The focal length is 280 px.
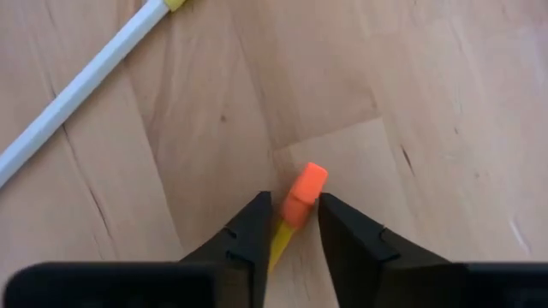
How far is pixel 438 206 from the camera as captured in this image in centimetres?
10.8

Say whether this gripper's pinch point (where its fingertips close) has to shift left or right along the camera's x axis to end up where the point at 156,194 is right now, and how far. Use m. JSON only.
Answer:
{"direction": "left", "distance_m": 0.053}

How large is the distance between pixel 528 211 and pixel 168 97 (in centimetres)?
14.8

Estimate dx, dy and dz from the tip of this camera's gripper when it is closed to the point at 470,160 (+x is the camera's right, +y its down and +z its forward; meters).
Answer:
(0.068, -0.016, 0.000)

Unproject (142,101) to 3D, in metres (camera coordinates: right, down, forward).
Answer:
(-0.048, -0.020, 0.102)

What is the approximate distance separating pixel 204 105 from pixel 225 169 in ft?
0.083

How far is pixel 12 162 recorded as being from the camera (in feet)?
0.317

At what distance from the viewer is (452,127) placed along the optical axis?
11.0 centimetres

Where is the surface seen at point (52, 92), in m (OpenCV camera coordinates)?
(-0.080, -0.023, 0.100)

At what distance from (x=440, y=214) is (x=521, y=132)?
4.8 centimetres

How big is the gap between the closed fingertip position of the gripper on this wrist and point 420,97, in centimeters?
6.3

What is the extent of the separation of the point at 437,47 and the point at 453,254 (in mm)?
82

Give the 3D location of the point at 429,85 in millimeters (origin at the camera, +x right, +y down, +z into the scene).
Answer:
(62, -28, 110)

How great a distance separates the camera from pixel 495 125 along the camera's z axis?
111 millimetres

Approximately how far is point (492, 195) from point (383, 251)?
78mm

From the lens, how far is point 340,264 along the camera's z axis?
8.3 cm

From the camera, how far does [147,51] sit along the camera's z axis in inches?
4.06

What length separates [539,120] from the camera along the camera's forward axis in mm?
112

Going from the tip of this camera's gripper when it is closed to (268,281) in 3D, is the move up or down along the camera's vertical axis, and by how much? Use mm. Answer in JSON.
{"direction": "down", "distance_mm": 28}

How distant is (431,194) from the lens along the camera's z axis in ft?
0.354

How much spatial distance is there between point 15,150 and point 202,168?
0.065 meters

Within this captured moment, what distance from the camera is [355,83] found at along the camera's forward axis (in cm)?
10.8
